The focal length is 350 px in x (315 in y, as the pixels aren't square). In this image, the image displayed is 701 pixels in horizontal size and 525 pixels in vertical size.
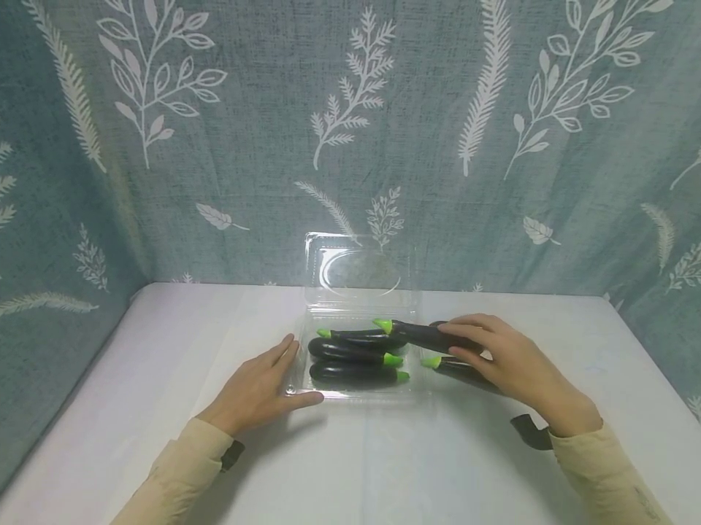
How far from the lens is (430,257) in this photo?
2.371 feet

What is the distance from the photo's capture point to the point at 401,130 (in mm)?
587

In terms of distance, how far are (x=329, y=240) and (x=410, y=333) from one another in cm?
29.1

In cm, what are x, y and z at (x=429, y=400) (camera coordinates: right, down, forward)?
(12.7, 24.5, 56.5)

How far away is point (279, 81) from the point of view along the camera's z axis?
549 millimetres

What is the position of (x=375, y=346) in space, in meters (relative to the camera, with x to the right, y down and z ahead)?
(0.043, 0.161, 0.610)

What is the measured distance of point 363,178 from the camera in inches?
25.02

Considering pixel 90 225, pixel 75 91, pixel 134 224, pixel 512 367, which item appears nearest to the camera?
pixel 512 367

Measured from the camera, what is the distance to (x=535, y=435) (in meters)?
0.436

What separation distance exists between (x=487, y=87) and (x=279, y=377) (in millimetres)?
569

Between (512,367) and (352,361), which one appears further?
(352,361)

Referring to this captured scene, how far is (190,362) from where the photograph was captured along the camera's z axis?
604 mm

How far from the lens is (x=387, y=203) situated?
2.200ft

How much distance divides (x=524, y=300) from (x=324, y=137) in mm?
557

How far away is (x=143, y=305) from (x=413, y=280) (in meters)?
0.548

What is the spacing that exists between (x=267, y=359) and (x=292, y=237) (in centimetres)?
28.1

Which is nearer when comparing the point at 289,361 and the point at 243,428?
the point at 243,428

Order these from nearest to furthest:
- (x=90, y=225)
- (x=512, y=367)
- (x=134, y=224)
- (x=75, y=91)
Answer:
(x=512, y=367)
(x=75, y=91)
(x=90, y=225)
(x=134, y=224)

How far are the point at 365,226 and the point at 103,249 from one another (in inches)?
18.20

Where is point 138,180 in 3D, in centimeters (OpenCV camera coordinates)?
(-37.4, -16.1, 62.7)

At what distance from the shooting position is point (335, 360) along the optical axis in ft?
1.977

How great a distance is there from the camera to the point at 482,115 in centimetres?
56.4

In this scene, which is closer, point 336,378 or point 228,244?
point 336,378
